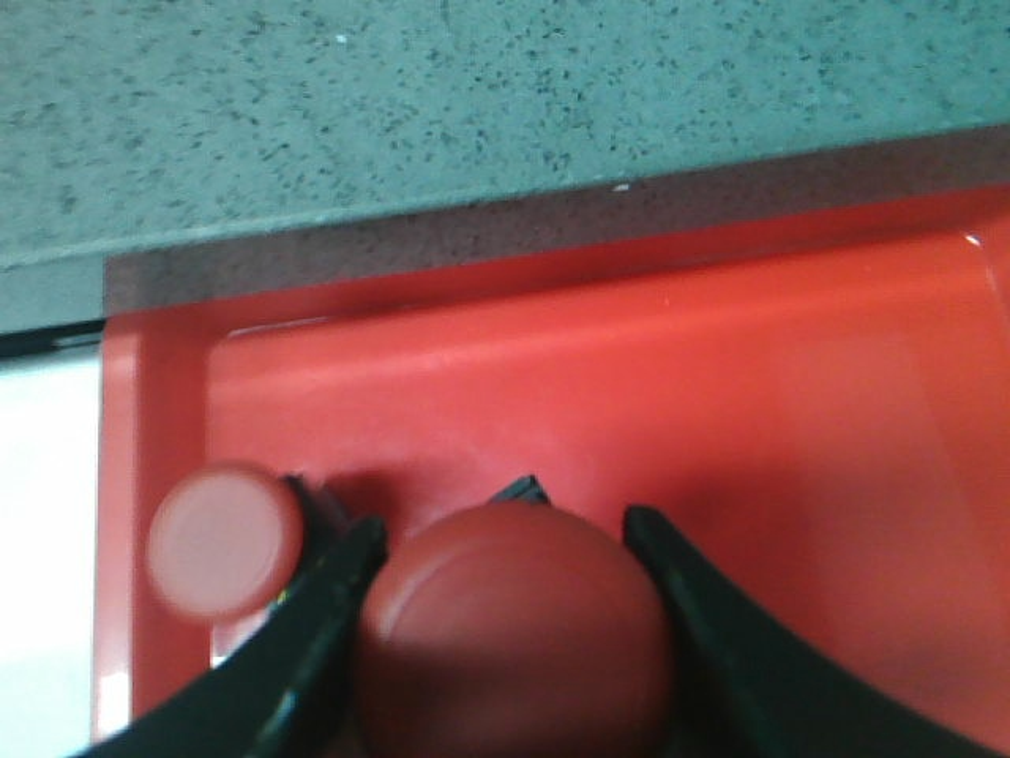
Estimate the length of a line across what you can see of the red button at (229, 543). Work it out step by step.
Physical size ~ 3.4 cm
Opposite edges: (149, 543), (300, 543)
Apparent size = 300 - 149 = 151 px
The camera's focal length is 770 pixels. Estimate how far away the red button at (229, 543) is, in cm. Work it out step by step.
Distance = focal length * physical size / apparent size = 770 * 3.4 / 151 = 17.3 cm
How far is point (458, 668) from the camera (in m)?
0.08
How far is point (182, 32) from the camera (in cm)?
21.8
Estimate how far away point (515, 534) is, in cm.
9.1
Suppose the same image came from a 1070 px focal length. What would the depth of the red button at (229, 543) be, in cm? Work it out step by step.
Distance = focal length * physical size / apparent size = 1070 * 3.4 / 151 = 24.1 cm
